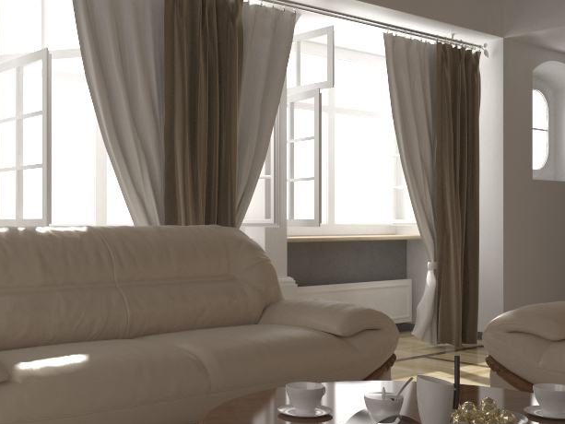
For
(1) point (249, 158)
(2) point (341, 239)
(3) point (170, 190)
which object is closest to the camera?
(3) point (170, 190)

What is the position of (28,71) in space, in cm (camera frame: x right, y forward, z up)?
(-149, 471, 83)

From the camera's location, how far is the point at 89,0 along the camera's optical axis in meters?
4.10

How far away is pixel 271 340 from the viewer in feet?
10.2

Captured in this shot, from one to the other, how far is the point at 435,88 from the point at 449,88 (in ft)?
0.40

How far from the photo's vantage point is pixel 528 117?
657cm

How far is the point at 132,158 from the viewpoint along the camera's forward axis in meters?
4.23

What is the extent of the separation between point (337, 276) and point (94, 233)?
3.29 meters

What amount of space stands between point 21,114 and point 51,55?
0.42 m

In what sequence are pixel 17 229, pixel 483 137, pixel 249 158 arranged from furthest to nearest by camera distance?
pixel 483 137
pixel 249 158
pixel 17 229

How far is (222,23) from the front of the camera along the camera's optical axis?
4.59m

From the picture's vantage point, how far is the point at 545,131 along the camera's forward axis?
7.21 meters

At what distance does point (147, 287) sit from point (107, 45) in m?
1.45

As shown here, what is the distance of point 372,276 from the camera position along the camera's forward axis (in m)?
6.66

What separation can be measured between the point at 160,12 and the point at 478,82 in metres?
2.84

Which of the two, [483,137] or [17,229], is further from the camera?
[483,137]

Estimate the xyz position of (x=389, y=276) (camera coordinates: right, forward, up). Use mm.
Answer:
(874, 6807, -527)

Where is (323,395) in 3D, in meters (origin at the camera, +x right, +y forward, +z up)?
(0.12, 2.46, -0.55)

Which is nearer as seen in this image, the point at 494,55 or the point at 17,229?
the point at 17,229

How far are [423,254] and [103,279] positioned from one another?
4.08m

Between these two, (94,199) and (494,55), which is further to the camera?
(494,55)

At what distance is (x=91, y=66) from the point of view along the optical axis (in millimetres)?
4059

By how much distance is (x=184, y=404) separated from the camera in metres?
2.72
